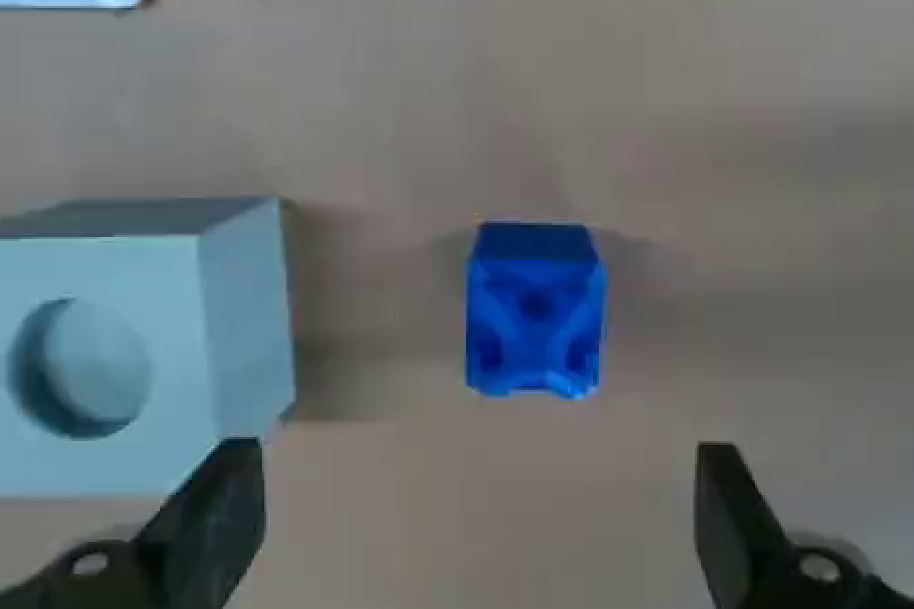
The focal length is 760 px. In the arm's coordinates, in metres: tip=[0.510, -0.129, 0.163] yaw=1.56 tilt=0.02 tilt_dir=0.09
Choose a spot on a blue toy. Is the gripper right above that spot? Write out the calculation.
Blue toy: at (533, 308)
Spot straight below the gripper: (502, 327)
Offset right in the picture ~ 0.010 m
Offset up in the picture ~ 0.005 m
Picture right, in the arm's axes = (cos(yaw), sin(yaw)) = (cos(1.56), sin(1.56)) = (0.011, 1.000)
Picture up, in the arm's axes = (-sin(yaw), cos(yaw)) = (-1.000, 0.011)
Move = offset right * picture right + offset up * picture up = 0.010 * (0.011, 1.000) + 0.005 * (-1.000, 0.011) = (-0.005, 0.010) m
Goal = tip + move = (0.510, -0.129) + (-0.005, 0.010) = (0.505, -0.119) m
Length of the move = sqrt((-0.005)**2 + 0.010**2) = 0.011 m
Lined up (within 0.02 m)? 0.011 < 0.02, so yes
